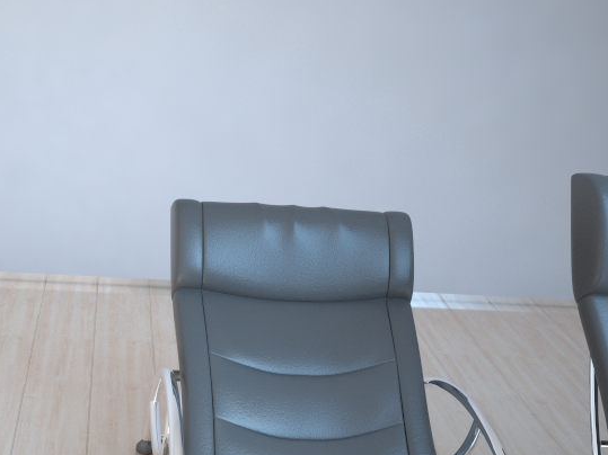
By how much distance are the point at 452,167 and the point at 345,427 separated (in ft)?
8.02

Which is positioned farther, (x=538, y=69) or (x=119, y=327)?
(x=538, y=69)

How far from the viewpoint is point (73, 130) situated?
4.57 m

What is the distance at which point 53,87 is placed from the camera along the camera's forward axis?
4.49m

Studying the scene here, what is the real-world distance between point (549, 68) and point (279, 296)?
8.10 feet

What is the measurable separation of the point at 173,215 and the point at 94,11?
1783mm

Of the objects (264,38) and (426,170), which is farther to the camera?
(426,170)

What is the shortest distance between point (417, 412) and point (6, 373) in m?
1.82

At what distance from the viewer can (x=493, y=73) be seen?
4832 mm

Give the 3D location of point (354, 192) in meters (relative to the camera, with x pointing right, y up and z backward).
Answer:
(0.24, 0.17, -4.90)

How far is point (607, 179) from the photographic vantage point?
254 centimetres

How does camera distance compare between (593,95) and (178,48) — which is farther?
(593,95)

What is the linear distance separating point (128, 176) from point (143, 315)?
2.21ft

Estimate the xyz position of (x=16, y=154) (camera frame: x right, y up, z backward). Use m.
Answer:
(-1.33, 0.34, -4.55)

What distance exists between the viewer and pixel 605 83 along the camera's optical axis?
16.2ft

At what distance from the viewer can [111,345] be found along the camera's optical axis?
419 centimetres

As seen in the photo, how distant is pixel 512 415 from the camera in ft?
13.2

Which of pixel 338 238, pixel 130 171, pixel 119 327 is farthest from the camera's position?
pixel 130 171

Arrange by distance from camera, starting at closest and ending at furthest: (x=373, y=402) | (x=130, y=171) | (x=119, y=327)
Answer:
1. (x=373, y=402)
2. (x=119, y=327)
3. (x=130, y=171)

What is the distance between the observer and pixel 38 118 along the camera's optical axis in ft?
14.8

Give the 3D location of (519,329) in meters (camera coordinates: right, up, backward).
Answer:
(1.03, -0.49, -4.92)

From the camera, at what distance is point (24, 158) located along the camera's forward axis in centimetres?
457

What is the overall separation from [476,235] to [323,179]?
0.85 m
